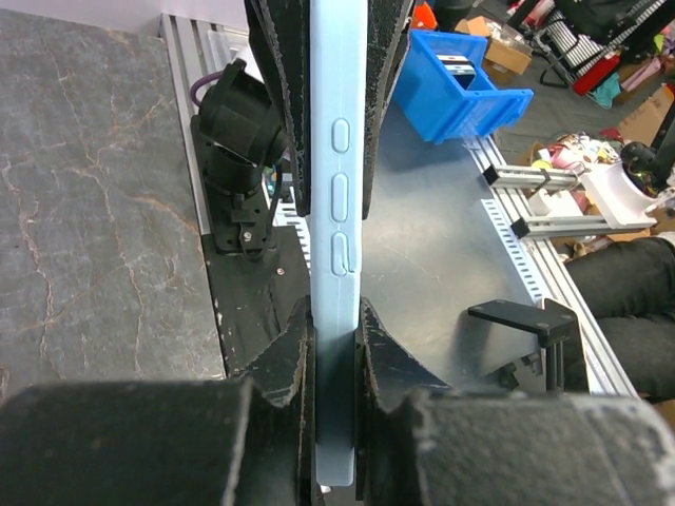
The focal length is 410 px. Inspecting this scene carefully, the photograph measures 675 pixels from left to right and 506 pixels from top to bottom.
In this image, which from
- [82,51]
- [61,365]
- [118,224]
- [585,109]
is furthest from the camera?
[585,109]

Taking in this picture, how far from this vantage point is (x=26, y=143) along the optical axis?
1.371 ft

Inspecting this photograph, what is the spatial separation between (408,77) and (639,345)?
24.00 inches

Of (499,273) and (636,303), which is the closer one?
(499,273)

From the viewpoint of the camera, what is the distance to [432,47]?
708mm

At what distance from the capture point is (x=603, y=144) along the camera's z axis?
92.03 inches

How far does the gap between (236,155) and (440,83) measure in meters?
0.377

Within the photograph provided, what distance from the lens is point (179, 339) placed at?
386 millimetres

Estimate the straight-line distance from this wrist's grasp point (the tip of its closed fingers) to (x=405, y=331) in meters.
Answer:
0.365

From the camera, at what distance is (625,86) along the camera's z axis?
352.1cm

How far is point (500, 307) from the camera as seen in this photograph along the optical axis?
0.549 metres

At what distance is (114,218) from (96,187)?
42mm

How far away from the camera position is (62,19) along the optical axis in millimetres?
522

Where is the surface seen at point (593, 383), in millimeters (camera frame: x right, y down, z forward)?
(360, 186, 591)

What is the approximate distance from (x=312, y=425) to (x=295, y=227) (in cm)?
41.8

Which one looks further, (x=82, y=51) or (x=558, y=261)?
(x=558, y=261)

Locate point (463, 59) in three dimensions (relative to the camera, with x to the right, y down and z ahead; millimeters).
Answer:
(221, -359, 756)

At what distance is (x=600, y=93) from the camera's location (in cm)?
358.6

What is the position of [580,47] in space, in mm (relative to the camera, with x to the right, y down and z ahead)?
(1987, -1733, 3429)

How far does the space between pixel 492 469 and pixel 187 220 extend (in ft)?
1.518

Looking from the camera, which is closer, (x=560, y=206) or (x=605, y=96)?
(x=560, y=206)

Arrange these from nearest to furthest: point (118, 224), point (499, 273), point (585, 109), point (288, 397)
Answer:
point (288, 397) < point (118, 224) < point (499, 273) < point (585, 109)

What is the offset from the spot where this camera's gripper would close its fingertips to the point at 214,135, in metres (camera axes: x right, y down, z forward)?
(-0.119, -0.130, 0.235)

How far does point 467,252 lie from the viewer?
2.028 feet

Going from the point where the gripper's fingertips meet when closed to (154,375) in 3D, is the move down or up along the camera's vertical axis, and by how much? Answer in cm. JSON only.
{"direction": "down", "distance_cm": 8.8}

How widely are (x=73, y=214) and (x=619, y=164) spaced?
3.019ft

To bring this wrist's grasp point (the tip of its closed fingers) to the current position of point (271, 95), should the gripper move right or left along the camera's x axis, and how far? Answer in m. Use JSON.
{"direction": "left", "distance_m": 0.025}
